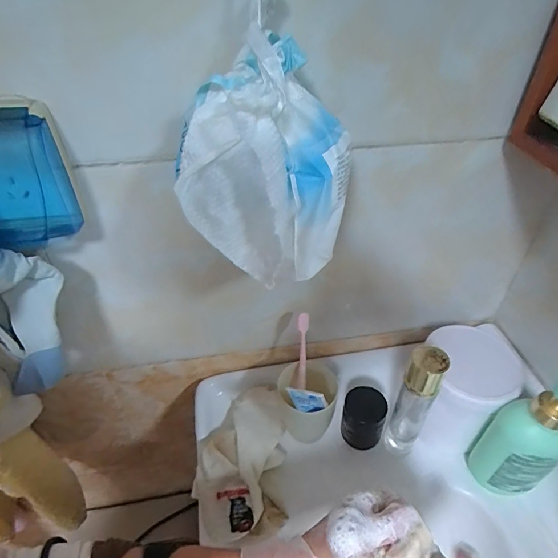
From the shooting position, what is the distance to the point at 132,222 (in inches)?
16.28

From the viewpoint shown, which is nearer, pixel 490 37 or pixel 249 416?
pixel 490 37

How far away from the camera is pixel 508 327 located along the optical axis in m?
0.62

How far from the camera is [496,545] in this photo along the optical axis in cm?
46.8

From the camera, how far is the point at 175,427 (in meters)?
0.70

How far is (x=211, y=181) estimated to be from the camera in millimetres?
274

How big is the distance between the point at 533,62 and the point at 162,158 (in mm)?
367

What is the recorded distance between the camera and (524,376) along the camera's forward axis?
0.47m

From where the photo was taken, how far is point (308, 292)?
0.53 meters

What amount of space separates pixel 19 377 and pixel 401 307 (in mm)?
487

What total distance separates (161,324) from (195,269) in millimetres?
105

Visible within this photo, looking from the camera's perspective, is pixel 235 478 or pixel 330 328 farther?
pixel 330 328

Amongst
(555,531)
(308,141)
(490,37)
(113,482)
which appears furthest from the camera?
(113,482)

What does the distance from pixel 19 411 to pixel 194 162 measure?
0.40 m

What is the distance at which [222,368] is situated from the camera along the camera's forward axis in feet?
2.00

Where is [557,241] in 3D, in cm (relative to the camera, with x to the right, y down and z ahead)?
(37.2, -5.0, 52.3)

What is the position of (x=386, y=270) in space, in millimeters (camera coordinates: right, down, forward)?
(143, -12, 521)

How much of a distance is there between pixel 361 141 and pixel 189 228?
0.672ft

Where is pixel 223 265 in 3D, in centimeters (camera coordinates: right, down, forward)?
(-6.8, -1.6, 48.3)

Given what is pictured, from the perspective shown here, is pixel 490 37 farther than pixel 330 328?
No

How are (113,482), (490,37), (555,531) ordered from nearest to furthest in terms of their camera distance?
(490,37) < (555,531) < (113,482)

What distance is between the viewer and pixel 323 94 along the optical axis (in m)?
0.36

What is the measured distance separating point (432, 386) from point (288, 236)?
25.1cm
